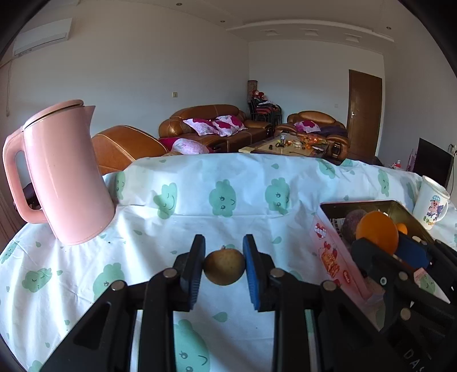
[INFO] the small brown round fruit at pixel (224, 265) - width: 0.03 meters.
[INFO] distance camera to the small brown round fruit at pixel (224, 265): 0.10 meters.
